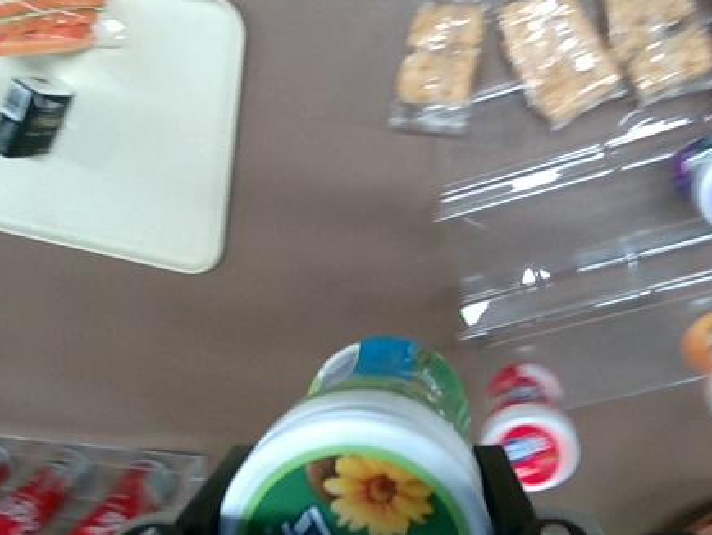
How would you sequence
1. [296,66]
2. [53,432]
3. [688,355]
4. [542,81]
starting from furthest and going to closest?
[53,432], [296,66], [542,81], [688,355]

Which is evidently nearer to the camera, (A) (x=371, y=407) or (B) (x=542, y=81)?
(A) (x=371, y=407)

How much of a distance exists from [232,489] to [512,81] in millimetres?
491

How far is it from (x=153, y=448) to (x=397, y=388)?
660 millimetres

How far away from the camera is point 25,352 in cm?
73.2

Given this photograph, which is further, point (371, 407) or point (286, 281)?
point (286, 281)

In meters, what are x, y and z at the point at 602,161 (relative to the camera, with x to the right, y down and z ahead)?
(0.221, -0.095, 0.546)

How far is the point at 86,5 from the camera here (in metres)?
0.582

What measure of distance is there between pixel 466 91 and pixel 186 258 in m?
0.329

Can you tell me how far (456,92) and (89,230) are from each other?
40.3 cm

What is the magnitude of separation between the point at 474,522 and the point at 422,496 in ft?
0.036

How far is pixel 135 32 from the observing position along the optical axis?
60.1 cm

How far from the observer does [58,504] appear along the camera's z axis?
69.0cm

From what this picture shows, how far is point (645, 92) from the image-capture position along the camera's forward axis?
1.556 feet

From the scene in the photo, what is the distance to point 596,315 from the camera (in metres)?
0.589

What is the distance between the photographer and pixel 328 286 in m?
0.635

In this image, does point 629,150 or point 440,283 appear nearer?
point 629,150

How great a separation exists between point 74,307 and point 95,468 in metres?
0.184

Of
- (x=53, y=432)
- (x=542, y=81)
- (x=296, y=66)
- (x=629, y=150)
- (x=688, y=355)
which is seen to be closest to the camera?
(x=688, y=355)

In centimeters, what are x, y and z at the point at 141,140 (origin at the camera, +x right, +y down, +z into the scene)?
(-20.6, -12.4, 63.0)

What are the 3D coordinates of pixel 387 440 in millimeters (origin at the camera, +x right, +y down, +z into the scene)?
(6, 32, 119)

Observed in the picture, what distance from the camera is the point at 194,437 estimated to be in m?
0.719

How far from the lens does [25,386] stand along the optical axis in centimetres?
74.5
